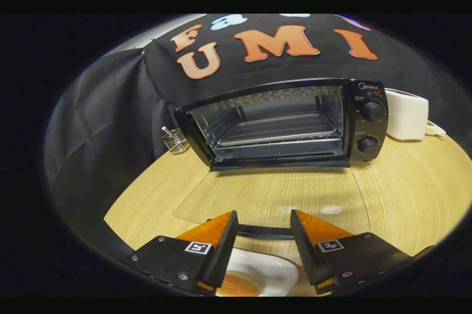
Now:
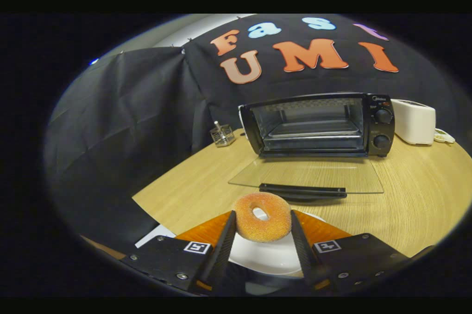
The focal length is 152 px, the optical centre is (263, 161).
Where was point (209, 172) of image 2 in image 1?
[162, 189]
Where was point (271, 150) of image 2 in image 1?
[225, 161]
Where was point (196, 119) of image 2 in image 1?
[155, 121]
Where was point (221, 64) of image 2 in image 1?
[178, 59]
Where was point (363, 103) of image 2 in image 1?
[344, 92]
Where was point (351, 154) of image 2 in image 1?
[327, 162]
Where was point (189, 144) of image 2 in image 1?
[151, 149]
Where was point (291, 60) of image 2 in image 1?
[253, 49]
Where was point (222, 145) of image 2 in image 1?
[178, 152]
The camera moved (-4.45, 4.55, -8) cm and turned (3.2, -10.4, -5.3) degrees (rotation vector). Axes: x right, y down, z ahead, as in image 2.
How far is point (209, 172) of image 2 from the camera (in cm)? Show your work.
Same point in image 1: (162, 189)
Lens distortion: too large to triangulate
Depth ≈ 45.1 cm
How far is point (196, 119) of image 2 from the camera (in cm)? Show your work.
Same point in image 1: (155, 121)
Lens distortion: too large to triangulate
Depth ≈ 103.1 cm
